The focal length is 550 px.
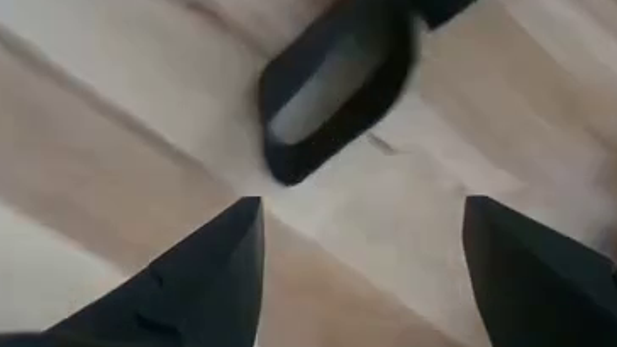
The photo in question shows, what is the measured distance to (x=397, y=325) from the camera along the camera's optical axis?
19.7cm

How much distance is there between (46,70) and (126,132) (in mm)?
26

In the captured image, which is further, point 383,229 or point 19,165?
point 383,229

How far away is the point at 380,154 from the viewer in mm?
164

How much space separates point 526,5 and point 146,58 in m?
0.104

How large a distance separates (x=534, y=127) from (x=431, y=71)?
0.039 m

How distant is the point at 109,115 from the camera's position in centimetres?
15.0

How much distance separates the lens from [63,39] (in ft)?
0.455

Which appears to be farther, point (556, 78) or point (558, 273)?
point (556, 78)

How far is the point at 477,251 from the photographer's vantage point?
99 millimetres

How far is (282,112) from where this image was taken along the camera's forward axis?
0.147m

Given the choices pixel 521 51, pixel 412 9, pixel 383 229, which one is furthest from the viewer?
pixel 383 229

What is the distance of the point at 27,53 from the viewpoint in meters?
0.139

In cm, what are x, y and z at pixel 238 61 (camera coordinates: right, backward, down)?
(-1.9, -14.6, -3.0)

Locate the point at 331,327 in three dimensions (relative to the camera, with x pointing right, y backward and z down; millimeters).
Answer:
(8, -194, 52)

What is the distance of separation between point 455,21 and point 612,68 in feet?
0.173

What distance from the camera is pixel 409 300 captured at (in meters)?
0.192

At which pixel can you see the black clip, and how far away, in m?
(338,95), 0.142 m
